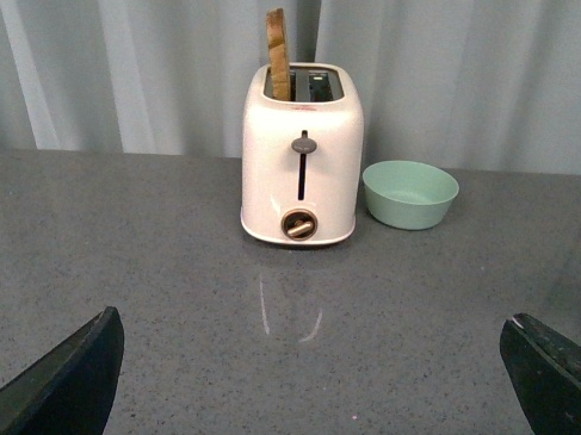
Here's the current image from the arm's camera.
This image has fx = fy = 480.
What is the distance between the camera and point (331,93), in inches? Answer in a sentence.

Point (331,93) appears at a camera distance of 21.6 inches.

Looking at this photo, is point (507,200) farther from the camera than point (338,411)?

yes

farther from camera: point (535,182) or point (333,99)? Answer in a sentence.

Between point (535,182) and point (333,99), the greater distance from the camera belongs to point (535,182).

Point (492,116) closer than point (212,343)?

no

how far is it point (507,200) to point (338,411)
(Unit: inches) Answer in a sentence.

The direct distance between point (507,200) and point (338,411) works out to 17.9 inches.

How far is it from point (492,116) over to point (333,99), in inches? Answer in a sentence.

In the real scene, point (492,116) and point (333,99) are separated by 13.1 inches, point to point.

